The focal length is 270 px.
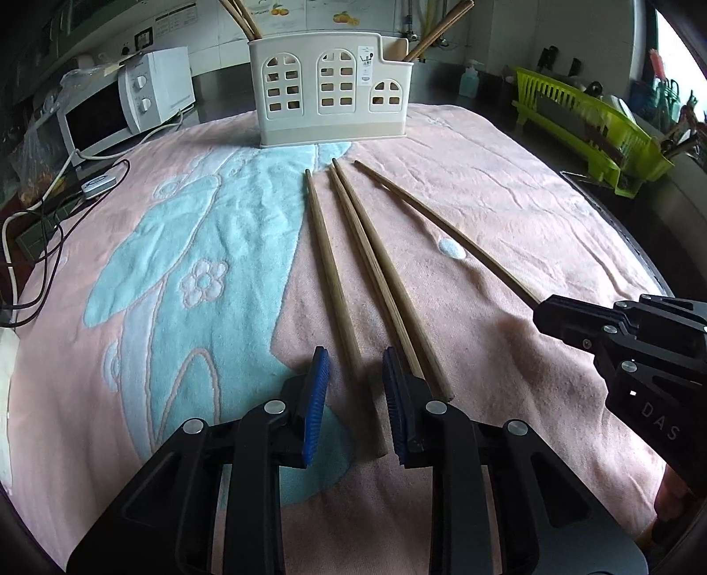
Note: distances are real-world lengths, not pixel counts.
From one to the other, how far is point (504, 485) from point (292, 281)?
5.76 inches

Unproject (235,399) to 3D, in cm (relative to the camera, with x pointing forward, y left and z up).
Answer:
(11.3, 5.8, -5.4)

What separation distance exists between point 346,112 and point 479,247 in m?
0.227

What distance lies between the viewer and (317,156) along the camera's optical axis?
27.2 cm

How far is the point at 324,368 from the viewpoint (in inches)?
4.37

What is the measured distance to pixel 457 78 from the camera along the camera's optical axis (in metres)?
0.847

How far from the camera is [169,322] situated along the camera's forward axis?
13.8 cm

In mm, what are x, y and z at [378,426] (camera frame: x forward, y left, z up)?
(108, -9, -62)

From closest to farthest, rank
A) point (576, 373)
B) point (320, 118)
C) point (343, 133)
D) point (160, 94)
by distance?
1. point (576, 373)
2. point (320, 118)
3. point (343, 133)
4. point (160, 94)

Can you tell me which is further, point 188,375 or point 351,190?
point 351,190

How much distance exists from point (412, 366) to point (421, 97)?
0.794 m

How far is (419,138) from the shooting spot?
324mm

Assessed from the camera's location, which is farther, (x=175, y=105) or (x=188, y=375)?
(x=175, y=105)

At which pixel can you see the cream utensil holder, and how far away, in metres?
(332,93), 0.258 metres

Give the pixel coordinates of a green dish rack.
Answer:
(588, 124)

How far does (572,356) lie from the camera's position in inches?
4.94

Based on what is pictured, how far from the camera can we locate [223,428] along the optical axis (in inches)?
2.63

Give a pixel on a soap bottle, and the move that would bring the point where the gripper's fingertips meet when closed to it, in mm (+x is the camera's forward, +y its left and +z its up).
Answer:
(469, 82), offset (604, -420, 788)

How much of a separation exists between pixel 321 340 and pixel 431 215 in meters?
0.127

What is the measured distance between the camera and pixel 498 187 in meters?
0.247

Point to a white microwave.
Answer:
[124, 106]
